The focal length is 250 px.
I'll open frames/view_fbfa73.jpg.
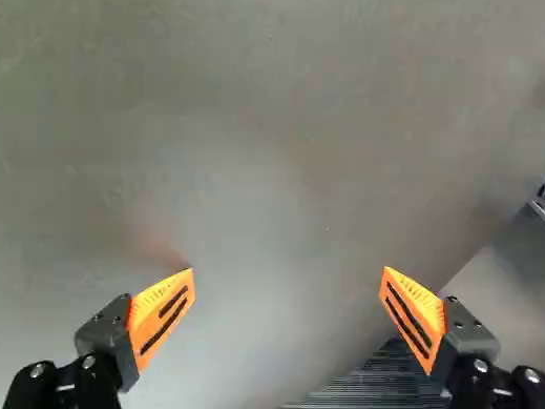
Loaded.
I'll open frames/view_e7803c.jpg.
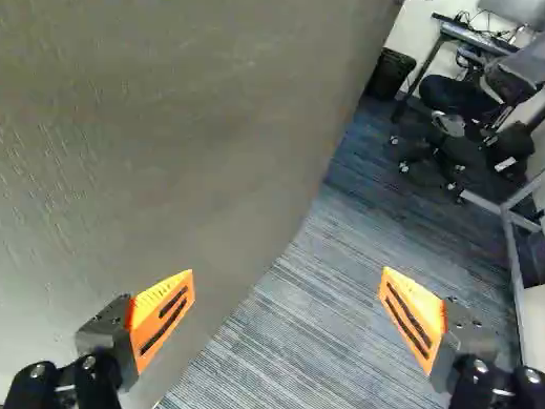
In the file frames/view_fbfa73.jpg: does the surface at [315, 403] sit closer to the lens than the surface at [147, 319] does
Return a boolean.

false

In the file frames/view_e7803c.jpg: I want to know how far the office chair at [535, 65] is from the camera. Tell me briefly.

It's 135.9 centimeters away.

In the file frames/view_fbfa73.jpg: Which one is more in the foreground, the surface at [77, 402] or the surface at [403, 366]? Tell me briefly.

Should be the surface at [77, 402].

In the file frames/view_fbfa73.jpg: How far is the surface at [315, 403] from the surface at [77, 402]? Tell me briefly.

97.2 centimeters

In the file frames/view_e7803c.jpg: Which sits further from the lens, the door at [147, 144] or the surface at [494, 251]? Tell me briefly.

Farther: the surface at [494, 251]

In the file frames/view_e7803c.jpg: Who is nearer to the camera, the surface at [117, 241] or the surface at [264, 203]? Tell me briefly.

The surface at [117, 241] is nearer.

